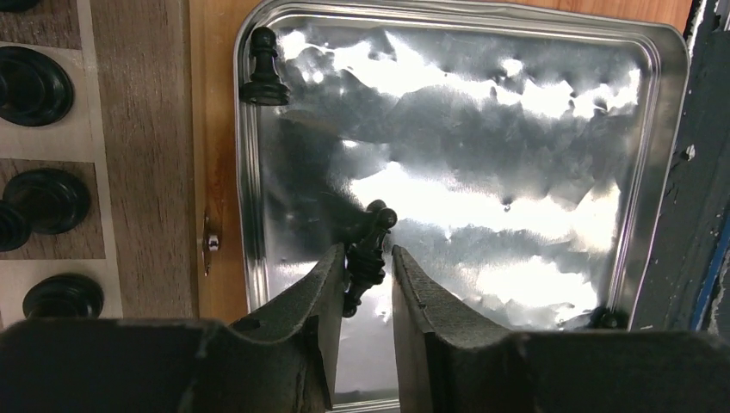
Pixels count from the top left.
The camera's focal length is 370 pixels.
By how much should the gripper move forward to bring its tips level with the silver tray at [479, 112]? I'd say 1.8 in.
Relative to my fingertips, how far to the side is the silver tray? About 1.8 in right.
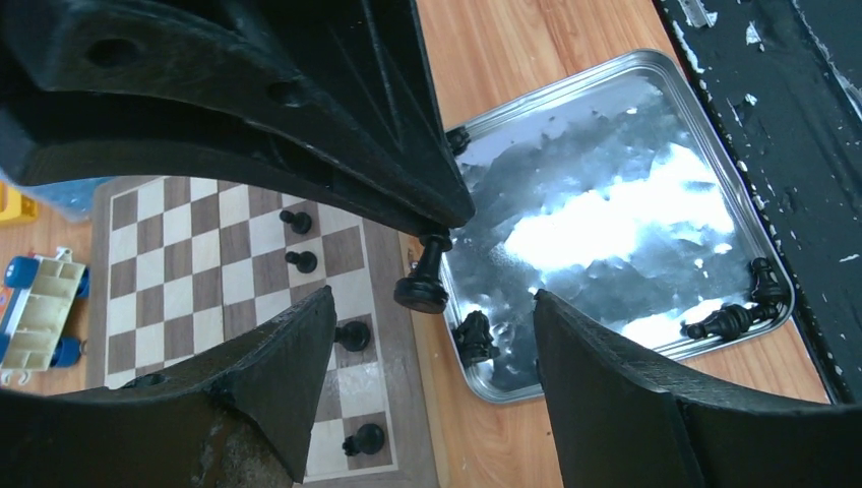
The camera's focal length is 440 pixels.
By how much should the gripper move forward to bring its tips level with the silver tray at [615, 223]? I'd say 4.0 in.
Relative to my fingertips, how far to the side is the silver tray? About 4.3 in right.
